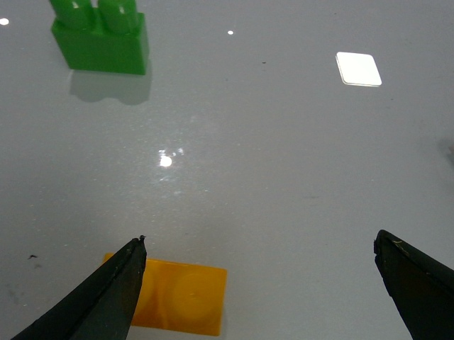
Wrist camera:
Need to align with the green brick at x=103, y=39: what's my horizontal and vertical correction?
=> Left 10.1 centimetres; up 5.2 centimetres
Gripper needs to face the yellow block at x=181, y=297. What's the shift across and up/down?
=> Left 2.8 centimetres; down 3.6 centimetres
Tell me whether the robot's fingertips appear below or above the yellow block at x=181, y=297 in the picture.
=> Above
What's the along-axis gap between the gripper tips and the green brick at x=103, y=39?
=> 15.6 centimetres
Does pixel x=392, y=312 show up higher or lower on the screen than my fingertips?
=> Lower
